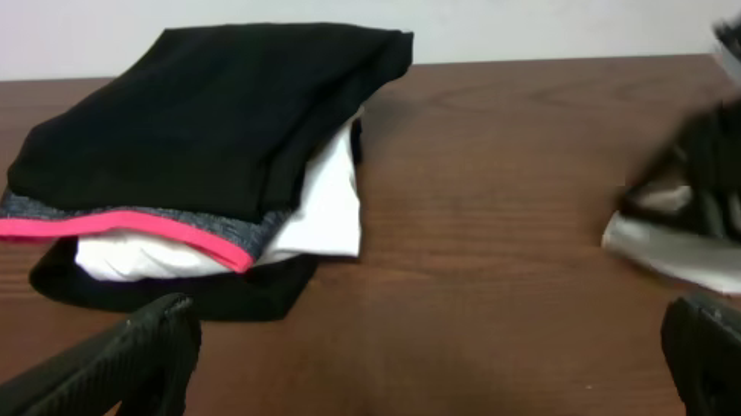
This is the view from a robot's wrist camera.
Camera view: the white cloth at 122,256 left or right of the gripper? left
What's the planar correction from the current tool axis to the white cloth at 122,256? left: 18 centimeters / down: 11 centimeters
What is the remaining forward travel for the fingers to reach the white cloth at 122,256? 16 centimeters
